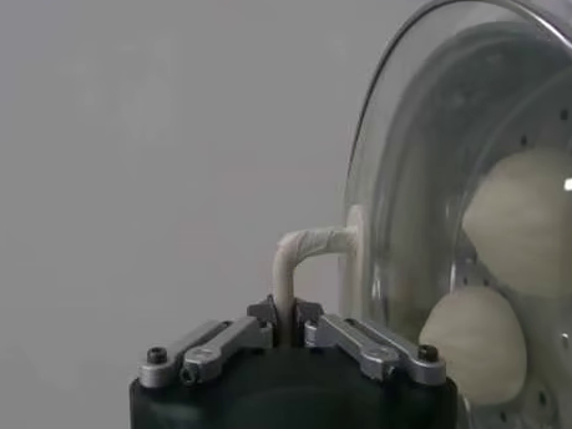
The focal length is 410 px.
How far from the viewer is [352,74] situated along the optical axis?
1.987 ft

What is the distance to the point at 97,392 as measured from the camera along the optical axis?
0.484 metres

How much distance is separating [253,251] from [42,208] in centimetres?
27.6

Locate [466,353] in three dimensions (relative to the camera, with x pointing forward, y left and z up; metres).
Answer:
(0.271, -0.115, -0.089)

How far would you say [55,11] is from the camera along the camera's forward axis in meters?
0.558

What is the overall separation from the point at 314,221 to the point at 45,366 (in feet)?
1.272

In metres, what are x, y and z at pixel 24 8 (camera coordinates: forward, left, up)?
(0.546, 0.365, 0.287)

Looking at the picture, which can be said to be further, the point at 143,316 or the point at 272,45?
the point at 272,45

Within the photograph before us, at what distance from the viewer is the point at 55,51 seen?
1.789 ft

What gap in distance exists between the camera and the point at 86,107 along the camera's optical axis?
0.539 metres

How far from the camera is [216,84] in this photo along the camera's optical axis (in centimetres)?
58.0

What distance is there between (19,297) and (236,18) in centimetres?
48.4

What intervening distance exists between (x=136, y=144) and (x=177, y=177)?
0.074 meters

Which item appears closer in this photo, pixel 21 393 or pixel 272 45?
pixel 21 393

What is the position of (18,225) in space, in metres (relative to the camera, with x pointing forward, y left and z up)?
(0.498, 0.342, -0.014)

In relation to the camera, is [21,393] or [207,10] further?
[207,10]

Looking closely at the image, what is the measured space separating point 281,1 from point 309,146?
0.226 meters

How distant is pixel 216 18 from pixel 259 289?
39.7 centimetres

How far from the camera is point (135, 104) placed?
559mm

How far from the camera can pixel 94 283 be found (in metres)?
0.501

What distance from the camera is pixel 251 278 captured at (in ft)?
1.753
